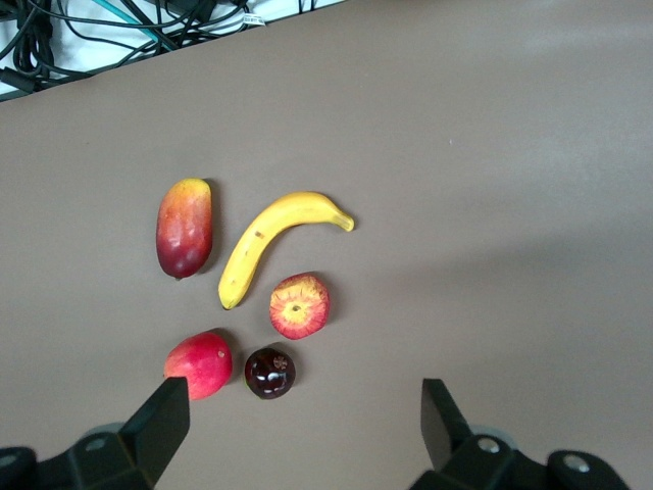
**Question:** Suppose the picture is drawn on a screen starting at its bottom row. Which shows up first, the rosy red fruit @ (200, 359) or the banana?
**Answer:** the rosy red fruit

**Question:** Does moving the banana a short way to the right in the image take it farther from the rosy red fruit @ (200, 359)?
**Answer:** yes

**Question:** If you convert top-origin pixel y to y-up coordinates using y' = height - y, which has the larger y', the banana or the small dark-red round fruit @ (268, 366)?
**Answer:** the banana

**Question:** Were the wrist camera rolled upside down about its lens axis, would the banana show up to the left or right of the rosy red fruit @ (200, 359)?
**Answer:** left

